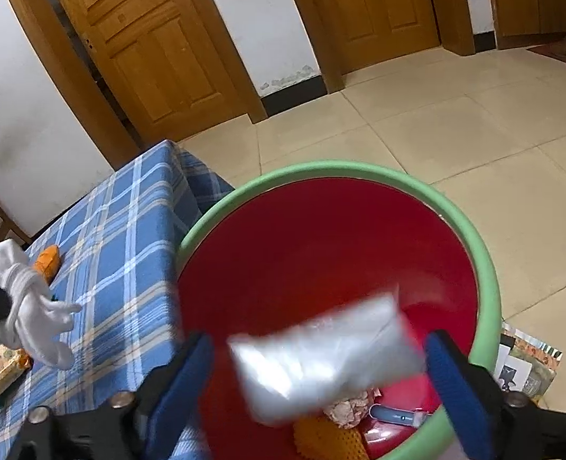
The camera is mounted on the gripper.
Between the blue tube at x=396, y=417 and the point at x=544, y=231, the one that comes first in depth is the blue tube at x=396, y=417.
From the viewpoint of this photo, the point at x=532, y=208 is 717 mm away.
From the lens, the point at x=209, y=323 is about 282 mm away.
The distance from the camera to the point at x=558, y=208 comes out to 674 mm.
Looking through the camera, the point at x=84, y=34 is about 1471 mm away.
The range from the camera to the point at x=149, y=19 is 1469 mm.
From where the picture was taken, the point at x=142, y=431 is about 65 mm away.
